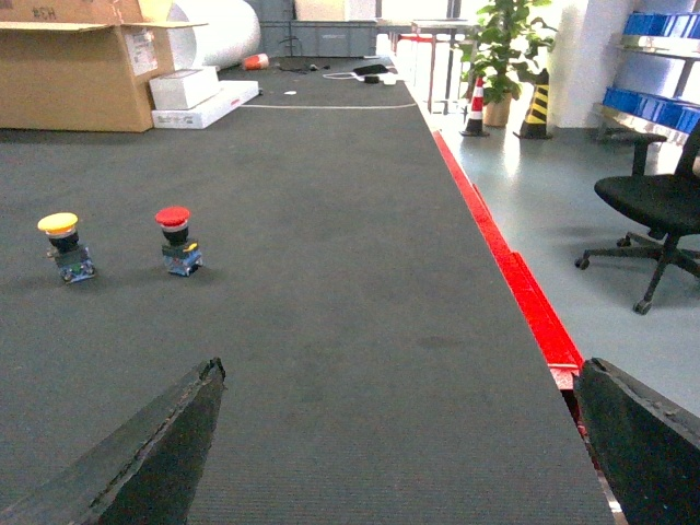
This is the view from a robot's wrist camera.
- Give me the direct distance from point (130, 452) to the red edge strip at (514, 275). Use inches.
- 21.5 in.
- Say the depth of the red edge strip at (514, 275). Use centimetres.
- 56.2 cm.
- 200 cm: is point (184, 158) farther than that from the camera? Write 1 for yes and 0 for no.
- 0
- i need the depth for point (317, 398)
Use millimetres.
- 373 mm.
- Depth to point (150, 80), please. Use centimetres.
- 112.4 cm.
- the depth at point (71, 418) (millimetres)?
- 354 mm.
